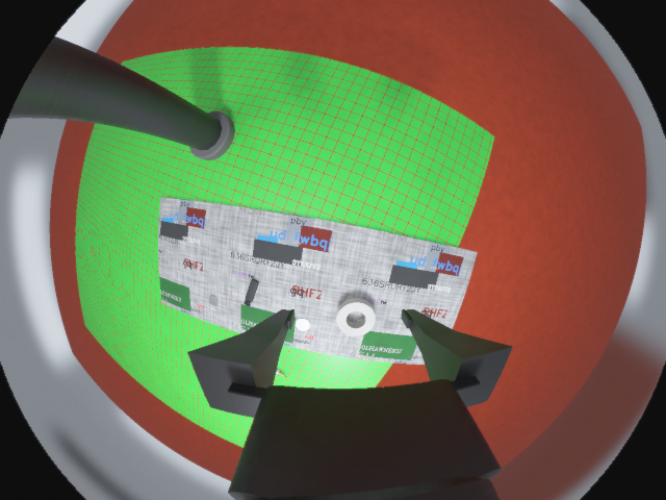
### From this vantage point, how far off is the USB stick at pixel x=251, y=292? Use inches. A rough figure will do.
14 inches

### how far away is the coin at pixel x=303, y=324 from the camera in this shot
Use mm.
362 millimetres

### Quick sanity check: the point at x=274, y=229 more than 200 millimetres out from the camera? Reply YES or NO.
YES

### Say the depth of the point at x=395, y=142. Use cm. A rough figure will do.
30 centimetres

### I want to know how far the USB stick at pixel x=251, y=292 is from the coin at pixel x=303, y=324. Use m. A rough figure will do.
0.11 metres

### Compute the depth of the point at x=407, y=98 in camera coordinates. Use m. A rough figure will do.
0.29 metres

